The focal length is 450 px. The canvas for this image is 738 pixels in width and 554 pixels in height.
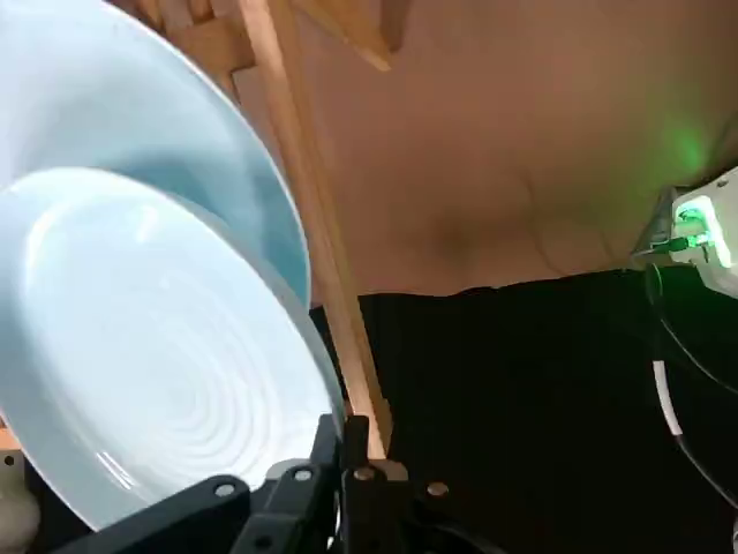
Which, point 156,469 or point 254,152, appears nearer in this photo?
point 254,152

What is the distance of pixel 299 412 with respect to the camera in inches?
6.09

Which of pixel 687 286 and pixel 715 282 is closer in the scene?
pixel 715 282

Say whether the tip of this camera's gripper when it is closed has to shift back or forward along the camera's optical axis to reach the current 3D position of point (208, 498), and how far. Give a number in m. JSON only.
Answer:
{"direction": "back", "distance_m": 0.058}

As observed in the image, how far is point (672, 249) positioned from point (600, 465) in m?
0.28

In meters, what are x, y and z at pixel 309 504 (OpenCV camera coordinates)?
(-0.013, 0.049, 0.096)

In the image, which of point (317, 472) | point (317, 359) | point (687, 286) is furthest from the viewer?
point (687, 286)

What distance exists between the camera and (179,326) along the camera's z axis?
16.2cm

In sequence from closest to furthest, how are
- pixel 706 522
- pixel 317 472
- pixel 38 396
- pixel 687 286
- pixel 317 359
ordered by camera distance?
pixel 317 472 < pixel 317 359 < pixel 38 396 < pixel 706 522 < pixel 687 286

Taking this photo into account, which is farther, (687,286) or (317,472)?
(687,286)

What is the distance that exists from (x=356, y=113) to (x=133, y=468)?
0.31 metres

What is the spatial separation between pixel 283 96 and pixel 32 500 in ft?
2.40

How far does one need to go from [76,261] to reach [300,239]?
84 millimetres

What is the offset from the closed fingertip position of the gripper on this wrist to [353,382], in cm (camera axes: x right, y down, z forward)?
(0.1, -0.7, 4.9)

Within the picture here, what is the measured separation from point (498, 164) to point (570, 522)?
1.344 ft

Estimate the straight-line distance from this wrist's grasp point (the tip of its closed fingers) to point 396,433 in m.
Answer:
0.50

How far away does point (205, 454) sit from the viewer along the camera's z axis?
0.591ft

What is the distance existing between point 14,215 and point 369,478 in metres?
0.15

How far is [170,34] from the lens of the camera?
169 millimetres

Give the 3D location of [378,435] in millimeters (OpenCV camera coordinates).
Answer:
(4, 77, 218)

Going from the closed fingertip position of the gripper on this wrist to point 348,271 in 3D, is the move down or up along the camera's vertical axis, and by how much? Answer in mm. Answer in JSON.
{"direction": "up", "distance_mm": 58}

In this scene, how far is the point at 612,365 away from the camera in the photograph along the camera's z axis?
571 mm

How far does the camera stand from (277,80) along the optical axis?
158 millimetres

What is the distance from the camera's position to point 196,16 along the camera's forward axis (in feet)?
0.54

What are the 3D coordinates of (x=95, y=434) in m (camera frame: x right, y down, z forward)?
(-0.120, 0.068, 0.192)

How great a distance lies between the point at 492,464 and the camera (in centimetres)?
56.3

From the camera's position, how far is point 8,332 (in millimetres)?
178
